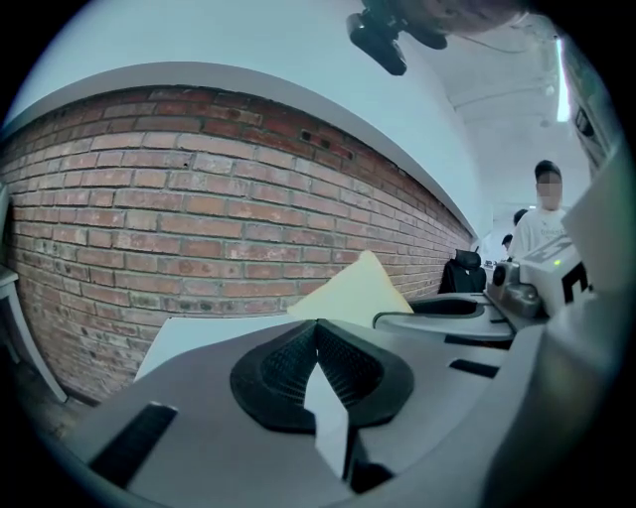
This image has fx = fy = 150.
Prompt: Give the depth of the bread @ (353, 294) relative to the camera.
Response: ~0.132 m

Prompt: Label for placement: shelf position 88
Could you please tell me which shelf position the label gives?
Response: The label gives shelf position 88.

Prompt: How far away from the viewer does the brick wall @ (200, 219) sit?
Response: ~0.330 m

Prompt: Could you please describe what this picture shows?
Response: A fisheye view past a grey and black gripper shows a pale yellow, bread-like slice in front of a red brick wall, with people in the background on the right.

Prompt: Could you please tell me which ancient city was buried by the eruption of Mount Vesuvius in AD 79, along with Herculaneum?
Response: Pompeii

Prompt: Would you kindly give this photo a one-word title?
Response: Gripper

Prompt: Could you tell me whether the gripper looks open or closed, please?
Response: It's unclear from this view

